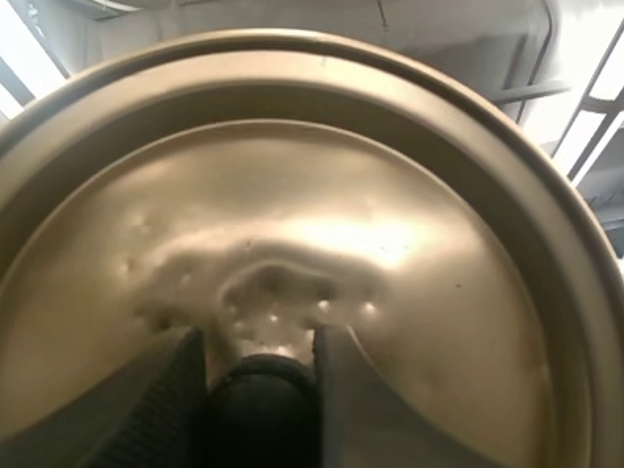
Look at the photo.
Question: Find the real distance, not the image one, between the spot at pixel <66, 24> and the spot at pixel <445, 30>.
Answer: 4.3 feet

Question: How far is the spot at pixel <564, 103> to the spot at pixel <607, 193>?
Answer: 6.9 feet

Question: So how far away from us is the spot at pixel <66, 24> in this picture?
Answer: 7.0 feet

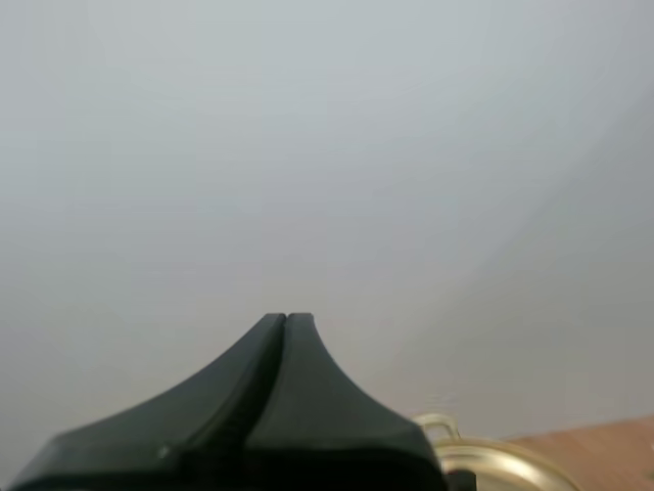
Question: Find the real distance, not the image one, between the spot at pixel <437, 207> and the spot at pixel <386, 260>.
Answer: 0.3 feet

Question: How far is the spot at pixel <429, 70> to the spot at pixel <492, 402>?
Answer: 1.3 feet

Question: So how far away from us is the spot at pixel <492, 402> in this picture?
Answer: 1.6 feet

